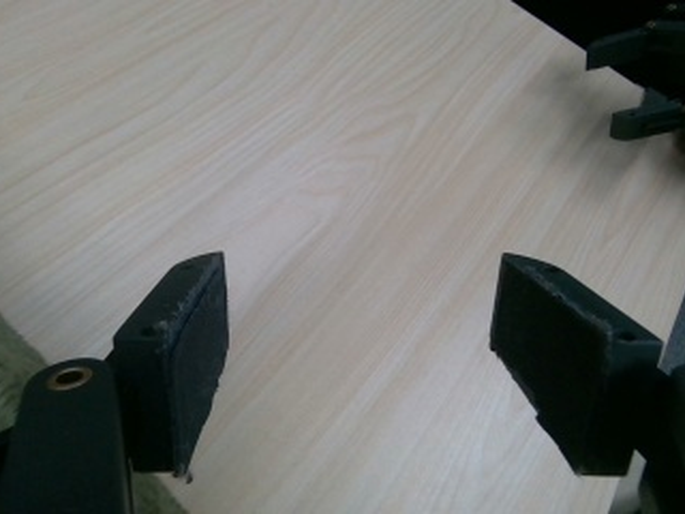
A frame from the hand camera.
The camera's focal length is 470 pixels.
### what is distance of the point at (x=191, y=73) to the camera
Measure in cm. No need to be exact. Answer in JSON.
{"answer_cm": 33}

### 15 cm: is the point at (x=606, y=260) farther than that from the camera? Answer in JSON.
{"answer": true}

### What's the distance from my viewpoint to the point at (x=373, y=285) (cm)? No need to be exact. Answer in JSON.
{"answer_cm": 29}

